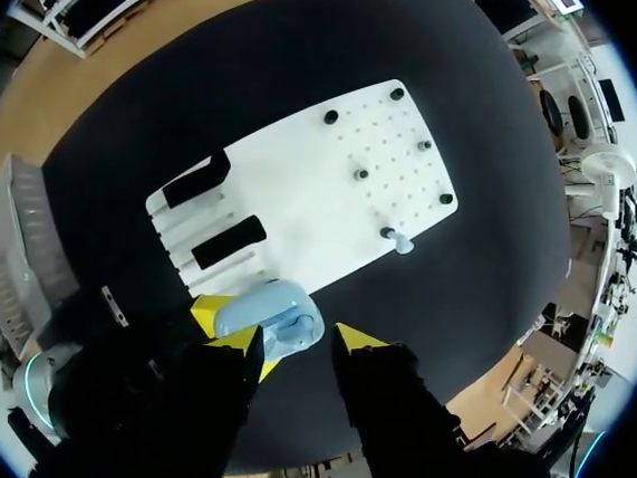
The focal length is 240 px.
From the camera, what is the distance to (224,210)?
0.201 meters

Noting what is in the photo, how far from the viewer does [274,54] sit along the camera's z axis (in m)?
0.190

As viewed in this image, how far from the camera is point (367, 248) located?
226 mm

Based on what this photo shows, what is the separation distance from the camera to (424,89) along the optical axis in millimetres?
217

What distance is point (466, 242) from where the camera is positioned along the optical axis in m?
0.253

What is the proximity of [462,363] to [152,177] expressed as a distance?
0.490m

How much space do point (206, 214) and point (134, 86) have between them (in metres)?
0.196

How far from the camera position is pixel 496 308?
0.932 ft

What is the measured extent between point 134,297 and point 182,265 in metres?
0.087

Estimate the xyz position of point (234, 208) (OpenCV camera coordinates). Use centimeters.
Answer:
(-7.5, -2.8, 20.2)

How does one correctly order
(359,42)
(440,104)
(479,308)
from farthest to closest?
(479,308) > (440,104) > (359,42)

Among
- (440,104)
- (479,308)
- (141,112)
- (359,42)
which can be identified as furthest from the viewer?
(479,308)

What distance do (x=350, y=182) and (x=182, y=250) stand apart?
172mm

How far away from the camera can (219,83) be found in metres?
0.187

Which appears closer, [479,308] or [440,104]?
[440,104]

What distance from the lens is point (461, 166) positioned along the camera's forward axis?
9.33 inches

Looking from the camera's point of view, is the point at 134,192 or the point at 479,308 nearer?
the point at 134,192

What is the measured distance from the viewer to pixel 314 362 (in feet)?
0.801

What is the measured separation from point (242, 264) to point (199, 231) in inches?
2.02

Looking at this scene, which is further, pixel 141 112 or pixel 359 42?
pixel 359 42

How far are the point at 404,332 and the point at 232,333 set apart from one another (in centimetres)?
22.8

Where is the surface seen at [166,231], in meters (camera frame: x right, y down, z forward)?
(-0.145, -0.007, 0.194)

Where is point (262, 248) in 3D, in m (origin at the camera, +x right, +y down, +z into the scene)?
(-0.051, 0.009, 0.211)
